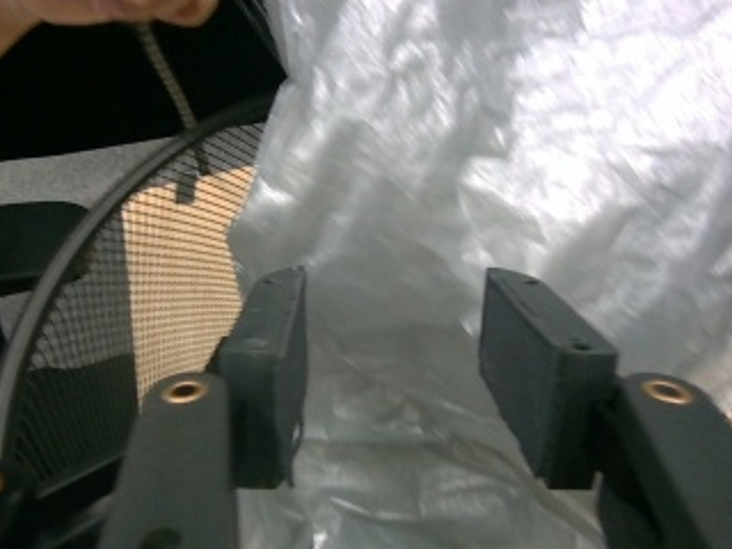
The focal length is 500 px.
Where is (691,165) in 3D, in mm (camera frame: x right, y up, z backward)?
(87, 29, -135)

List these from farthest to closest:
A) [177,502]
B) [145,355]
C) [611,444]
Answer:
[145,355], [611,444], [177,502]

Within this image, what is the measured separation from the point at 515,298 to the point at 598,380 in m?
0.022

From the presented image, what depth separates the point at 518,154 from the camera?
138 mm

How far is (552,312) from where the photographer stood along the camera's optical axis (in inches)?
3.46

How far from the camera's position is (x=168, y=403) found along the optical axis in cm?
6.7

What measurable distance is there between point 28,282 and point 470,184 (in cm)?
39.4

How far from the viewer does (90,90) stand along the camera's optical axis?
1.182m

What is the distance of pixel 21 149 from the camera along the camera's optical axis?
4.087 feet

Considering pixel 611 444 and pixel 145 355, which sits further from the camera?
pixel 145 355

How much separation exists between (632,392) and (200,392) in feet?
0.204

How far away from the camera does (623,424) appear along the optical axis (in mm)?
70

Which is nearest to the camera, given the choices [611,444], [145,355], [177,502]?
[177,502]

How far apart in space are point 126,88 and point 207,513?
137.9 cm

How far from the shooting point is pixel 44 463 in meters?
0.407

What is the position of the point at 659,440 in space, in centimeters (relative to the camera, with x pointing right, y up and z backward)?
(3.7, -2.1, -6.3)

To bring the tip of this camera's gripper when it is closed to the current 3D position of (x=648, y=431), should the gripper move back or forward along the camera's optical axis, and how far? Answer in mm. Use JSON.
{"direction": "back", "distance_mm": 48}

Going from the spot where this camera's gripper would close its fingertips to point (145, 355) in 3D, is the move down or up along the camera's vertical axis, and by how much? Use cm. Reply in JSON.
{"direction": "down", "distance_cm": 6.3}

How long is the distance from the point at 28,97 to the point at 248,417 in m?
1.405

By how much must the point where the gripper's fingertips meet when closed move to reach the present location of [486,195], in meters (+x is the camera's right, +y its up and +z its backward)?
(0.027, 0.028, -0.024)

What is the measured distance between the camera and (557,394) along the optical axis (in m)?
0.077

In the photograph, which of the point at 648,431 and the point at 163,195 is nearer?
the point at 648,431

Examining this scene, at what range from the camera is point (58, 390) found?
45.1cm

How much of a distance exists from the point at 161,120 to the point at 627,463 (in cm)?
143.0

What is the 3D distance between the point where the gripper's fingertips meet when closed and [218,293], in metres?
0.369

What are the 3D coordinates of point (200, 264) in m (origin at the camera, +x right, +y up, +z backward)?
(-0.159, 0.010, -0.473)
